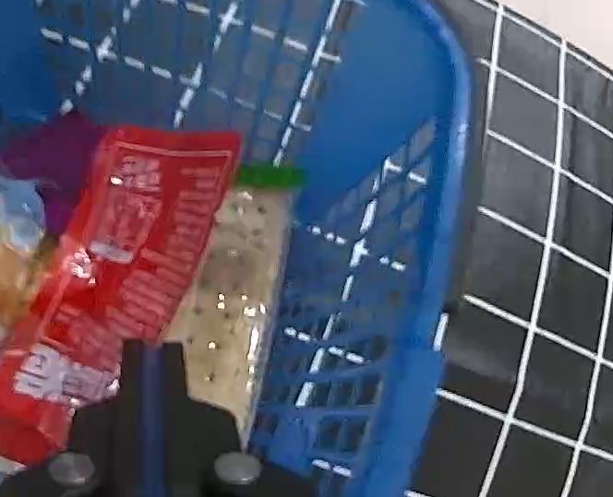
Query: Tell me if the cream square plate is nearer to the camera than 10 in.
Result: No cream square plate in view
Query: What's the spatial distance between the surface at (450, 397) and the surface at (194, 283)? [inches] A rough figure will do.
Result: 5
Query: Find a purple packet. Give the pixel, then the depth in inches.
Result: (52, 147), 8 in
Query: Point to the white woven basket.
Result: Not found
